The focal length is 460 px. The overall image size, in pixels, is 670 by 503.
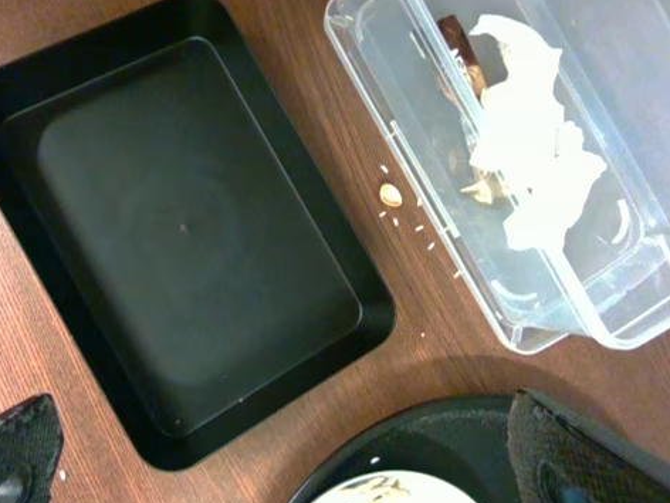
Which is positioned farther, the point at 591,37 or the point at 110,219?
the point at 591,37

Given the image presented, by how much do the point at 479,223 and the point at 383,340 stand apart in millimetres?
127

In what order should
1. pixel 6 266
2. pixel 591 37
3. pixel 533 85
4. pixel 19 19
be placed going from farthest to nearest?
pixel 591 37 > pixel 533 85 > pixel 19 19 > pixel 6 266

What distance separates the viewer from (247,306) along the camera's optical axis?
0.327m

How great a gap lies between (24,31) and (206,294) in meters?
0.228

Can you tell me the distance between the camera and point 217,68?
34.2 cm

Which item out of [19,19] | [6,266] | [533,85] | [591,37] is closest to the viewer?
[6,266]

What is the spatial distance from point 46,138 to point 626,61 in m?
0.446

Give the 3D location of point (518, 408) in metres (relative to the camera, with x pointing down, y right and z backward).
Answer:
(0.031, 0.036, -0.095)

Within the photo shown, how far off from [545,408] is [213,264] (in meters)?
0.268

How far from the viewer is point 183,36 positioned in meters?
0.334

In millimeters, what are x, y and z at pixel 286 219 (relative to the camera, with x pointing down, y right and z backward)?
(-24, -37, -343)

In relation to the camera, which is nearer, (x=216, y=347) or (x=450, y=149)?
(x=216, y=347)

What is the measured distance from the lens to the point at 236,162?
33.7 centimetres

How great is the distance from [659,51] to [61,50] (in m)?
0.425

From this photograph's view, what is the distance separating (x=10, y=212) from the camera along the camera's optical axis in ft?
0.894

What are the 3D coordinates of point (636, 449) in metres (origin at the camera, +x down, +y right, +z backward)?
(0.030, 0.045, -0.073)

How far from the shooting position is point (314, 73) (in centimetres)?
36.6

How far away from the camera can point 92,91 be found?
1.028 feet

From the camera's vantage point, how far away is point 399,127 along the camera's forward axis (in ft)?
1.232

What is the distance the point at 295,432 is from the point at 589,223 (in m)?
0.303

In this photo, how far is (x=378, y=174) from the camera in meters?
0.371

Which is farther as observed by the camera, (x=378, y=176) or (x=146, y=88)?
(x=378, y=176)
